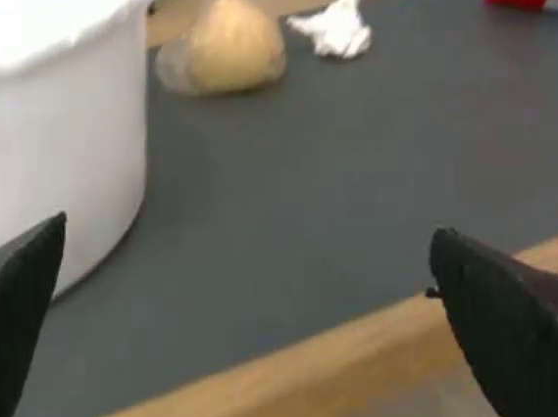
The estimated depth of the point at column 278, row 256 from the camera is 23.2 centimeters.
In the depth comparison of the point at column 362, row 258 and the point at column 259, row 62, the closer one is the point at column 362, row 258.
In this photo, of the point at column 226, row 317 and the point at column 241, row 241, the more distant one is the point at column 241, row 241.
